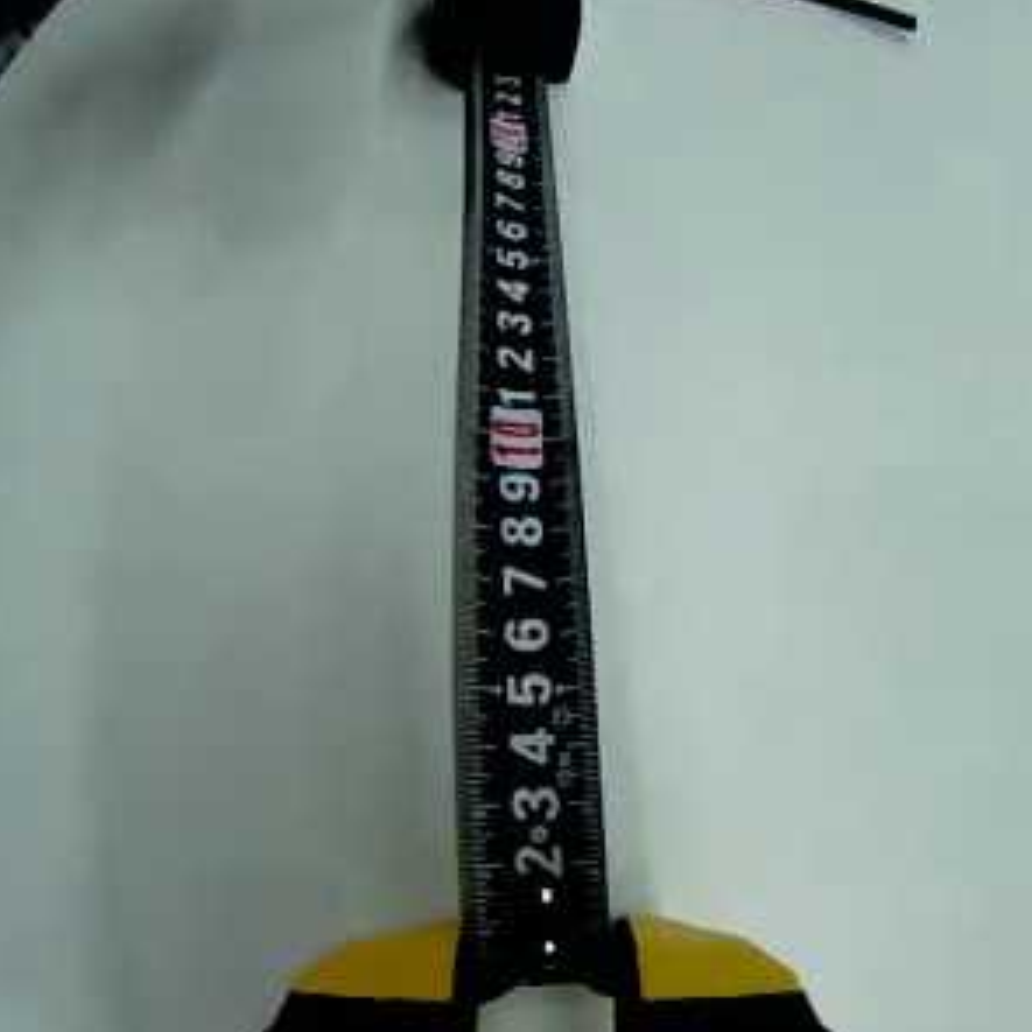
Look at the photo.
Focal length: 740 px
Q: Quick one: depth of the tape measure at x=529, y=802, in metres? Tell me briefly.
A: The distance between the lens and the tape measure at x=529, y=802 is 0.11 m.
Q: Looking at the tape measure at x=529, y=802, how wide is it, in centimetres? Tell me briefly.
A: The tape measure at x=529, y=802 measures 2 cm across.
